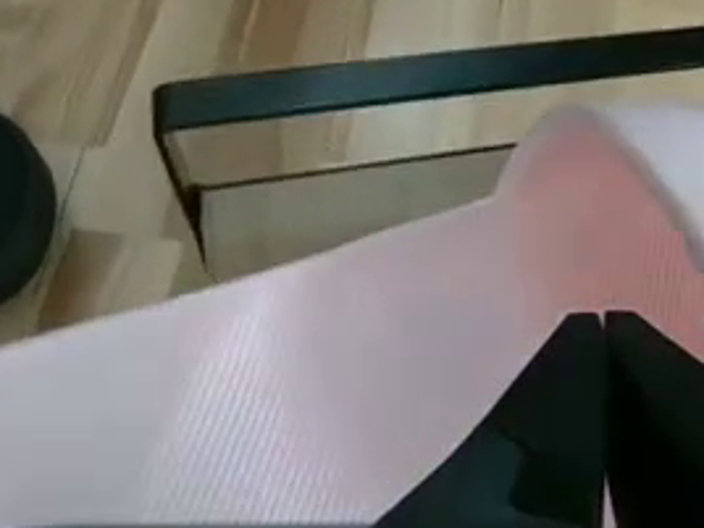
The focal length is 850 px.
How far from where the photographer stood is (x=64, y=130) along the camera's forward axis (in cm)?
39.2

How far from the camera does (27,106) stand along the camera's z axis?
0.40 m

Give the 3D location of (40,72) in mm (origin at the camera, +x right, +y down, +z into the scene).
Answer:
(-135, -86, 408)

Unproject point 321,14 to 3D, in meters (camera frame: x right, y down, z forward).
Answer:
(-0.014, -0.122, 0.422)

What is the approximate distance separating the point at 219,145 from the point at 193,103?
0.01 metres

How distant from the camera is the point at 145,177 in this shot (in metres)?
0.38

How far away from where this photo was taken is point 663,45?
0.595ft

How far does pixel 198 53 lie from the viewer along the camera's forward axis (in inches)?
16.20

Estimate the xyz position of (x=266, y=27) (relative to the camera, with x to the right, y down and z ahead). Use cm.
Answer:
(-3.9, -11.3, 41.8)

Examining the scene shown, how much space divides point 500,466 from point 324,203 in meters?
0.13

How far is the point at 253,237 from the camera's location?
0.20m

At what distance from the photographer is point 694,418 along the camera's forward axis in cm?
7.1

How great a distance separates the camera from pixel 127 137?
38.9 centimetres

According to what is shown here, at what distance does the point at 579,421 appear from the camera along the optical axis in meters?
0.07
